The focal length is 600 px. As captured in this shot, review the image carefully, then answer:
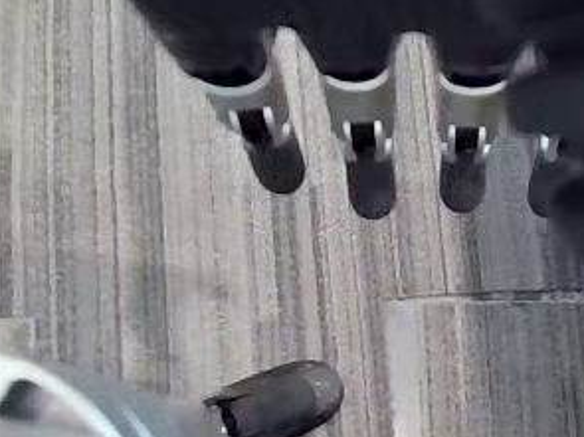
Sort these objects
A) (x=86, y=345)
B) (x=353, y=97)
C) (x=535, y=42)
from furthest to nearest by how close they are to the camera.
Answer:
(x=86, y=345), (x=353, y=97), (x=535, y=42)

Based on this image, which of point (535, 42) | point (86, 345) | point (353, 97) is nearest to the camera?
point (535, 42)

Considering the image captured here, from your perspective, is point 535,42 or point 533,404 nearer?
point 535,42

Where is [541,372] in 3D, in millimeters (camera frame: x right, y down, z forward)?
(250, 156, 563)

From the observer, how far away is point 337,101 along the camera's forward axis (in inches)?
5.74

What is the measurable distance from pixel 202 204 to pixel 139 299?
101 mm

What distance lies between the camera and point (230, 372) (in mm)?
551

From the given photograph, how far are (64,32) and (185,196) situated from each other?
0.585ft

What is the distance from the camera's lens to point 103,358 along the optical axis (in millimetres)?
547

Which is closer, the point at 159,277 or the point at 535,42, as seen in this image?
the point at 535,42

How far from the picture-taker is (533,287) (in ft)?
1.932

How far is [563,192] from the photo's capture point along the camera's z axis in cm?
5.6

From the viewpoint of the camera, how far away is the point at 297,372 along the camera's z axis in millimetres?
545

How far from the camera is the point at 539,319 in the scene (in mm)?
577

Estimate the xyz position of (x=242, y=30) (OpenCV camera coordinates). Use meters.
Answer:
(-0.006, -0.028, 0.097)

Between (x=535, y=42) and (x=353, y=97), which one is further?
(x=353, y=97)

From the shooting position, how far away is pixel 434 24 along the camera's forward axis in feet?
0.288

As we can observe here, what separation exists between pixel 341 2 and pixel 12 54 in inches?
23.21

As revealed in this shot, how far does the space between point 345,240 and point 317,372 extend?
5.15 inches

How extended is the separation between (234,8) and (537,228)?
584 millimetres

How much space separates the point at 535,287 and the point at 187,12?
1.873 feet

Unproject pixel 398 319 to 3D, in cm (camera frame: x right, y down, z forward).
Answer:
(10.2, 9.7, 57.1)

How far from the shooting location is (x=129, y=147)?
0.599 m
